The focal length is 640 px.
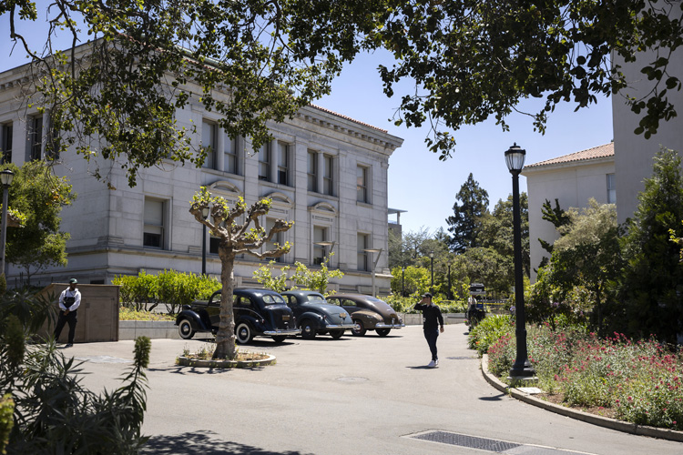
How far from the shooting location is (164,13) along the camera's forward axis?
35.1 feet

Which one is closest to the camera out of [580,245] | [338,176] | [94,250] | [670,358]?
[670,358]

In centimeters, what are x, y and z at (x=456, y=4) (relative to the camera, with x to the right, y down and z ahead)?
(159, -308, 885)

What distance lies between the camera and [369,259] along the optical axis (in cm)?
4772

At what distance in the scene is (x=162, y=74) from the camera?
10656 mm

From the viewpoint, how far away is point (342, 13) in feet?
32.2

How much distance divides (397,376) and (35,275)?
26.1 meters

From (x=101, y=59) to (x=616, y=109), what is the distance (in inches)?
647

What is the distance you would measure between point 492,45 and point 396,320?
827 inches

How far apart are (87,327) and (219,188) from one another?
730 inches

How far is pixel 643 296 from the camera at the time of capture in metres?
14.4

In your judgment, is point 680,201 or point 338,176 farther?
point 338,176

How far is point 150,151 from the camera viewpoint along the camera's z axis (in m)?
11.4

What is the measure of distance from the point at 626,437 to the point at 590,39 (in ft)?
16.6

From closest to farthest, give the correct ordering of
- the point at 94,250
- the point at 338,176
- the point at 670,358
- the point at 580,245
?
the point at 670,358 < the point at 580,245 < the point at 94,250 < the point at 338,176

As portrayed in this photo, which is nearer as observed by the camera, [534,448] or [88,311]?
[534,448]

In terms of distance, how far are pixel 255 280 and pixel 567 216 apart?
20421 millimetres

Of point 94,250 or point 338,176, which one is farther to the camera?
point 338,176

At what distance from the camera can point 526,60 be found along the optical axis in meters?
8.21

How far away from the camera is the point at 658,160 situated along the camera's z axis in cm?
1566

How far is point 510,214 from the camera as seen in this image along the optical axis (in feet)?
225

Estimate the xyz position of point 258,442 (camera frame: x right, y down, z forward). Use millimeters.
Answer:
(-942, 2435, 7273)

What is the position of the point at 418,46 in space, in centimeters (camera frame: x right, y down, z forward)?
(106, -250, 889)
